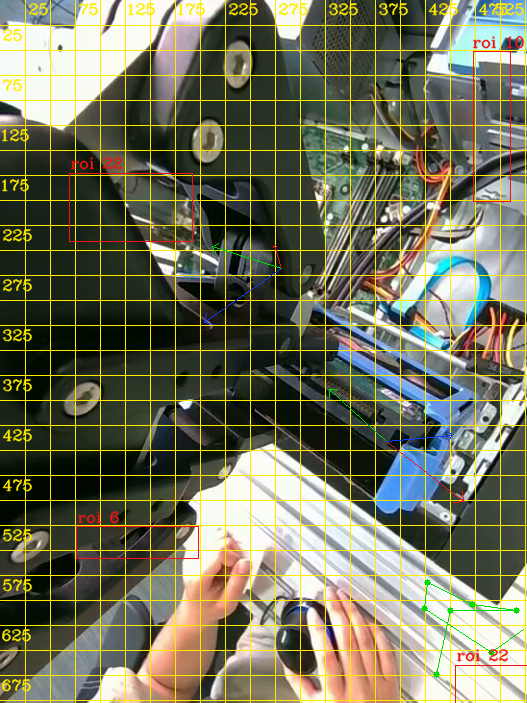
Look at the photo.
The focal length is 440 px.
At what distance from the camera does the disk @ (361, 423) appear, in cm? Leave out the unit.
12.8
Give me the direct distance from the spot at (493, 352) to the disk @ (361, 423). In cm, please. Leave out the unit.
13.9
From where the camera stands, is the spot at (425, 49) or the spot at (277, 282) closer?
spot at (277, 282)
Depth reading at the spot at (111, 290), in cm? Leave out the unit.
6.9
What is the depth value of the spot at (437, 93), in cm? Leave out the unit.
27.6
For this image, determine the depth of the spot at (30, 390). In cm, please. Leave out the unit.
6.0
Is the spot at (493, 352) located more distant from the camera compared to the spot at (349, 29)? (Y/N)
N.
